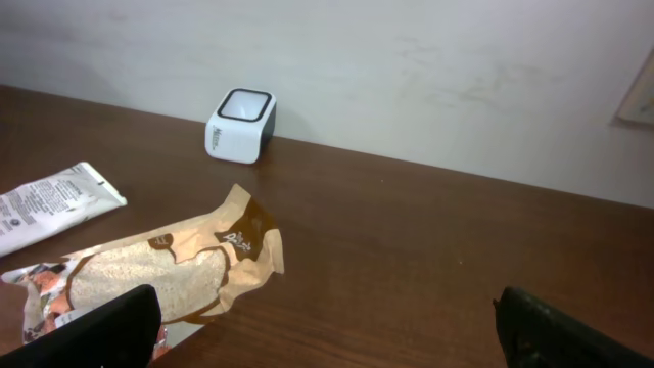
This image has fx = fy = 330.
Depth order question: does the scanner at (243, 125) come after point (161, 105) going away from the camera? True or false?
False.
Which is closer to the camera if you compare point (441, 35) and point (58, 46)?
Point (441, 35).
Camera-to-point (35, 231) range?
32.5 centimetres.
From the camera's point of view, which is nearer: point (50, 158) or point (534, 159)?
Point (50, 158).
Find the distance between point (415, 141) and the camera.
60.7 centimetres.
Now find how far point (415, 141) is from the scanner at (243, 125).
30.6 centimetres.
